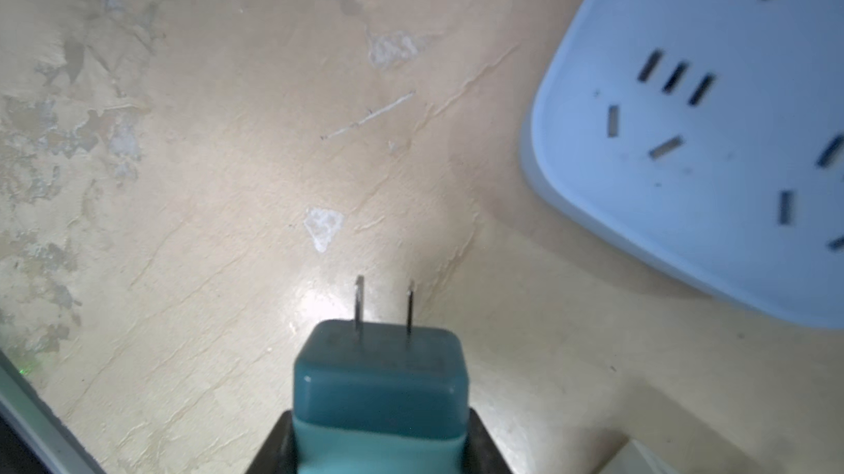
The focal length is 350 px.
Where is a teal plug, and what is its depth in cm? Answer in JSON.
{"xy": [379, 417], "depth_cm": 7.6}
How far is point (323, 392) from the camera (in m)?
0.077
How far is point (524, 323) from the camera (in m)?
0.127
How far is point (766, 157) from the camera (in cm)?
8.2
